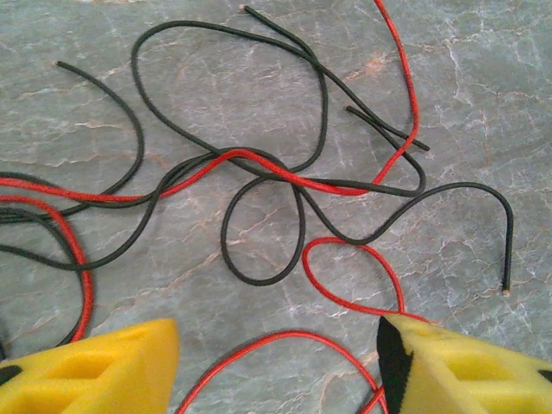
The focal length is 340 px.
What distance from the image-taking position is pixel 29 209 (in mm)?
175

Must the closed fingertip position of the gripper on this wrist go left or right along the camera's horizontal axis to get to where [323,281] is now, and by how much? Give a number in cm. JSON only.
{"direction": "right", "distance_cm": 2.8}

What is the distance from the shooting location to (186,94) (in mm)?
200

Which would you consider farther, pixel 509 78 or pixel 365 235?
pixel 509 78

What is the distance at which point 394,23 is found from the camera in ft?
0.762

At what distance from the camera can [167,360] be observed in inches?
3.45

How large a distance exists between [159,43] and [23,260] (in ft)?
0.466

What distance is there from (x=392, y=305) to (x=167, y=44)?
8.05 inches

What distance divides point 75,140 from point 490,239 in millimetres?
255

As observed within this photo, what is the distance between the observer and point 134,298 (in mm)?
176

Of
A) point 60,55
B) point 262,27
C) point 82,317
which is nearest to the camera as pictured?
point 82,317

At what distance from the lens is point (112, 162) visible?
0.186m

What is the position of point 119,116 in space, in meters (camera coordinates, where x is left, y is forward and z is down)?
(0.086, 0.191, -0.052)

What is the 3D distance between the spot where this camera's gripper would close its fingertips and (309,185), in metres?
0.096

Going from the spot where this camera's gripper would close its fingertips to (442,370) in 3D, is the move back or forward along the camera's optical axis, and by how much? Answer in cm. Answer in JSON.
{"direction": "back", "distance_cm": 3.1}

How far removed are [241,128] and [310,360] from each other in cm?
13.7

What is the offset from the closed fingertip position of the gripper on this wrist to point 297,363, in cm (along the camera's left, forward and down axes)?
(-1.3, 8.9, 4.9)

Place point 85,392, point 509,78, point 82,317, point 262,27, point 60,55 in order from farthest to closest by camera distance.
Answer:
point 509,78 → point 262,27 → point 60,55 → point 82,317 → point 85,392

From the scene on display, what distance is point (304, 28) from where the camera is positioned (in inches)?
8.67

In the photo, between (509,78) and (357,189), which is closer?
(357,189)

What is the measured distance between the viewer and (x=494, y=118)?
231mm

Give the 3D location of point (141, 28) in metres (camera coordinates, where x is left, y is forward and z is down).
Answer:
(0.078, 0.203, -0.108)

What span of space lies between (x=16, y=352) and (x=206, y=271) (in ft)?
0.320

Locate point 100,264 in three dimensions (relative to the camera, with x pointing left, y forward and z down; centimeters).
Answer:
(8.6, 17.0, 2.9)

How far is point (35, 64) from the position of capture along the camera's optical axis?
0.189 m

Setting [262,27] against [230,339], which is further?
[262,27]

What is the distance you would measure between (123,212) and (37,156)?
0.055m
